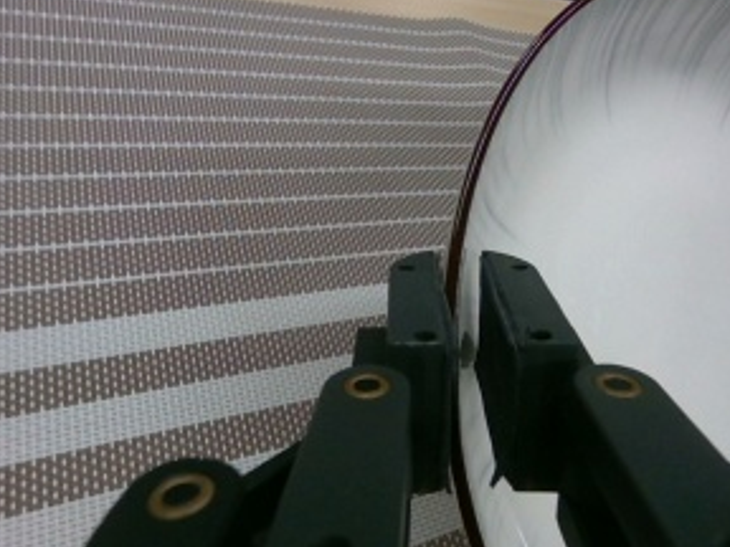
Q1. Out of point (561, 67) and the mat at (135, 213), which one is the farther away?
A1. mat at (135, 213)

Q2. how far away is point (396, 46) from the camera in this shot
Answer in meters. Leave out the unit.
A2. 0.268

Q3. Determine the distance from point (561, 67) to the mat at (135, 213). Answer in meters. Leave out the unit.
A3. 0.135

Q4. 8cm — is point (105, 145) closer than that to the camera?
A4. no

